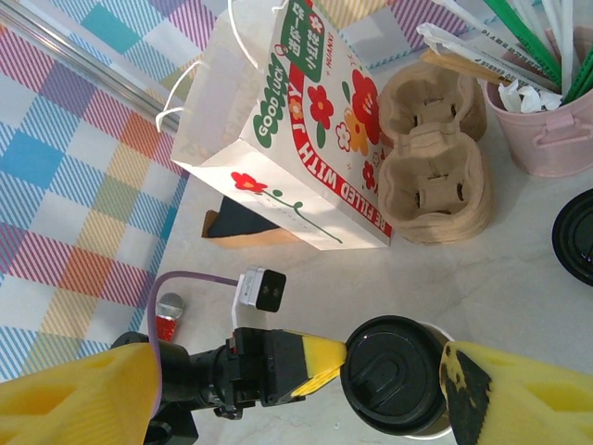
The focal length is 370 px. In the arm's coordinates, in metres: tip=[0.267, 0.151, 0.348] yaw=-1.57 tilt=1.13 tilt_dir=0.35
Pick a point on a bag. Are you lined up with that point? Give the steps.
Bag: at (281, 134)
Going straight down, the gripper lands at: (523, 423)
Offset right in the picture ≈ -0.088 m
Offset up in the picture ≈ 0.217 m
Picture right, in the arm's axes = (cos(yaw), sin(yaw)) = (cos(-1.57), sin(-1.57)) = (0.001, -1.000)
Picture up, in the arm's axes = (-sin(yaw), cos(yaw)) = (1.000, 0.001)
Move = offset right × picture right + offset up × picture up = -0.088 × (0.001, -1.000) + 0.217 × (1.000, 0.001) = (0.217, 0.088) m
New position = tip + move = (0.267, 0.151) + (0.217, 0.088) = (0.484, 0.239) m
Distance to move = √(0.217² + 0.088²) = 0.234 m
Lined up (within 0.02 m)? 0.234 ≥ 0.02, so no
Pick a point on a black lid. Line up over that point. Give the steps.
Black lid: at (573, 226)
Going straight down, the gripper lands at: (523, 423)
Offset right in the picture ≈ 0.093 m
Offset up in the picture ≈ 0.148 m
Picture right, in the arm's axes = (cos(yaw), sin(yaw)) = (cos(-1.57), sin(-1.57)) = (0.001, -1.000)
Picture up, in the arm's axes = (-sin(yaw), cos(yaw)) = (1.000, 0.001)
Move = offset right × picture right + offset up × picture up = 0.093 × (0.001, -1.000) + 0.148 × (1.000, 0.001) = (0.148, -0.093) m
New position = tip + move = (0.267, 0.151) + (0.148, -0.093) = (0.415, 0.058) m
Distance to move = √(0.148² + (-0.093)²) = 0.175 m
Lined up already (within 0.02 m)? 0.175 ≥ 0.02, so no
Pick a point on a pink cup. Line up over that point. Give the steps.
Pink cup: at (550, 143)
Going straight down, the gripper lands at: (523, 423)
Offset right in the picture ≈ 0.103 m
Offset up in the picture ≈ 0.217 m
Picture right, in the arm's axes = (cos(yaw), sin(yaw)) = (cos(-1.57), sin(-1.57)) = (0.001, -1.000)
Picture up, in the arm's axes = (-sin(yaw), cos(yaw)) = (1.000, 0.001)
Move = offset right × picture right + offset up × picture up = 0.103 × (0.001, -1.000) + 0.217 × (1.000, 0.001) = (0.217, -0.103) m
New position = tip + move = (0.267, 0.151) + (0.217, -0.103) = (0.484, 0.048) m
Distance to move = √(0.217² + (-0.103)²) = 0.240 m
Lined up already (within 0.02 m)? 0.240 ≥ 0.02, so no
